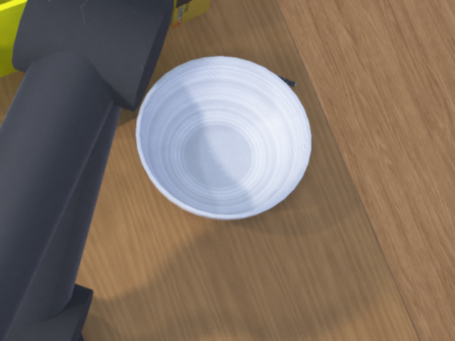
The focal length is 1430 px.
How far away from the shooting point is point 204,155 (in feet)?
4.066

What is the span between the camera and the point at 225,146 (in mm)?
1245

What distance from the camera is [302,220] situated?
1232 millimetres

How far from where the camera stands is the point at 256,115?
4.106 feet

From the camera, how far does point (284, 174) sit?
1.222 meters

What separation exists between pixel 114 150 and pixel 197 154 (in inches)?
2.83

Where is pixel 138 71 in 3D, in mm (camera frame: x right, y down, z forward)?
(-51, -57, 819)

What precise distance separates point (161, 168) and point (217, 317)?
0.136 metres

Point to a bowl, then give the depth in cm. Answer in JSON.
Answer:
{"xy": [223, 138], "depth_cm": 124.8}

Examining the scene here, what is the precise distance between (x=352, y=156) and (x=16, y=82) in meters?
1.030

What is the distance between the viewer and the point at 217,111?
1255 mm

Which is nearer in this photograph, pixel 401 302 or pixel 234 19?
pixel 401 302

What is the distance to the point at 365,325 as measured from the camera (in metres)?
1.203

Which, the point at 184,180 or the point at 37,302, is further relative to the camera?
the point at 184,180

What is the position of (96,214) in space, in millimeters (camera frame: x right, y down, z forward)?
(-111, 37, 1211)

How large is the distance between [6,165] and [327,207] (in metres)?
0.484

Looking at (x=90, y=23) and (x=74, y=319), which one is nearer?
(x=90, y=23)

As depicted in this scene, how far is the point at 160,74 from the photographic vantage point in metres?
1.268
